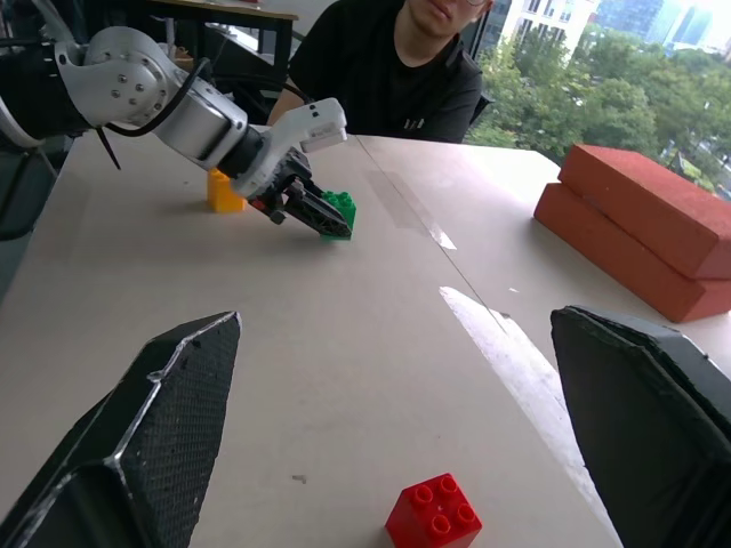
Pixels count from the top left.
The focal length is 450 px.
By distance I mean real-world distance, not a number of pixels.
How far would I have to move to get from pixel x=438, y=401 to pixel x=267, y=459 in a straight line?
~0.119 m
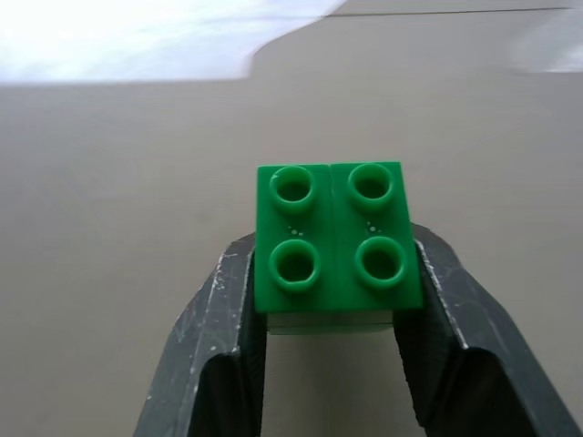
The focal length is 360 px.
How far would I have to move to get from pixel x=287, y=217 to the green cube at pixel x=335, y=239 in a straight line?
~0.011 m
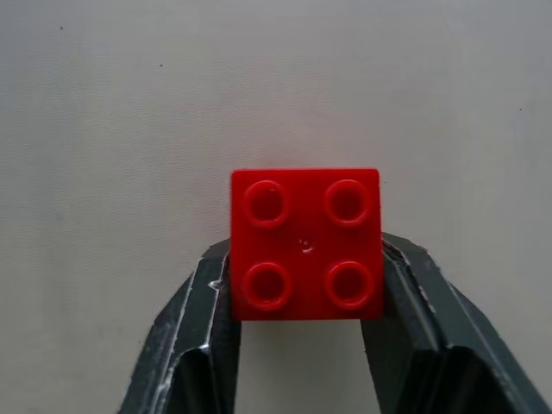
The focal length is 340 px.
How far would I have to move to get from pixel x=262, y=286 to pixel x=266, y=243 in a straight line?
~0.009 m
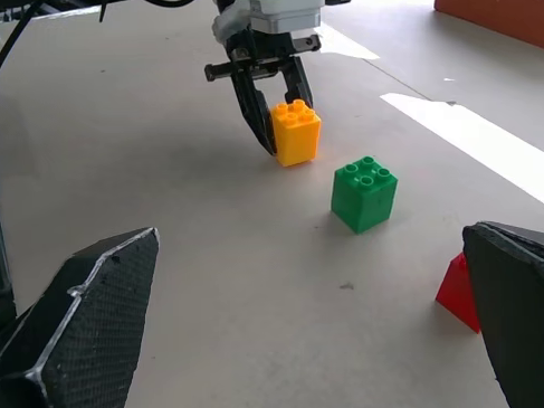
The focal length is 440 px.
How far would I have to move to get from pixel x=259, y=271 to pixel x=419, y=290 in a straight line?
~0.096 m
